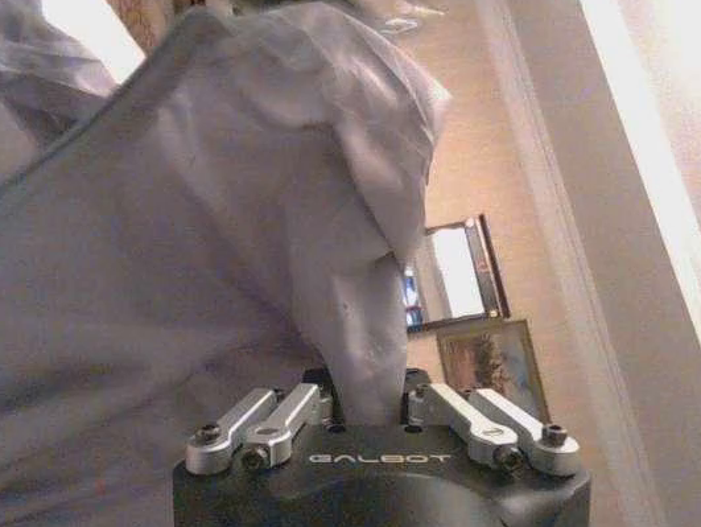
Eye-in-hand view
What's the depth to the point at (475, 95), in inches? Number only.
158.5
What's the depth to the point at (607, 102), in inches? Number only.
118.0
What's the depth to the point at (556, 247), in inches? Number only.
146.8
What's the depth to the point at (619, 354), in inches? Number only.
135.9
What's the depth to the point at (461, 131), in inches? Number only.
156.1
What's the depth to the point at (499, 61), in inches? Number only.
160.9
